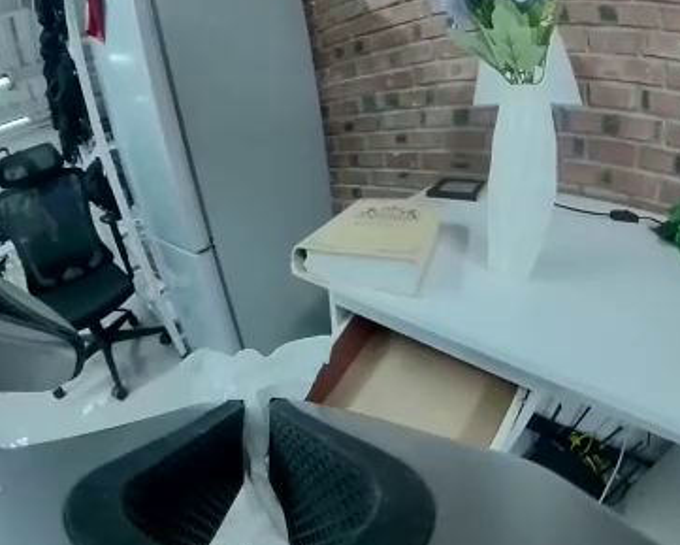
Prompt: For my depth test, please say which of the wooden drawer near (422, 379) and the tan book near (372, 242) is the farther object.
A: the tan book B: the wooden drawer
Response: B

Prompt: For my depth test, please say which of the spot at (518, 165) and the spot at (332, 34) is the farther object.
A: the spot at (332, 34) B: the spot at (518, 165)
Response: A

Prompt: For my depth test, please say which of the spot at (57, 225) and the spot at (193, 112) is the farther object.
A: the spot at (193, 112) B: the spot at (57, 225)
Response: B

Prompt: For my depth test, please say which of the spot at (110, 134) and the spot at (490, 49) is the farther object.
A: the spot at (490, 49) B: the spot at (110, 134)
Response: B

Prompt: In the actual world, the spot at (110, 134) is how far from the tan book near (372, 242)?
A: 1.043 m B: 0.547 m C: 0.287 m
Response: A

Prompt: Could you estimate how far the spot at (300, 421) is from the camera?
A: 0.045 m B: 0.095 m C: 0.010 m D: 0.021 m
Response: B

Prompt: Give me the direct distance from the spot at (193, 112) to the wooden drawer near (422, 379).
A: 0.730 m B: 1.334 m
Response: A

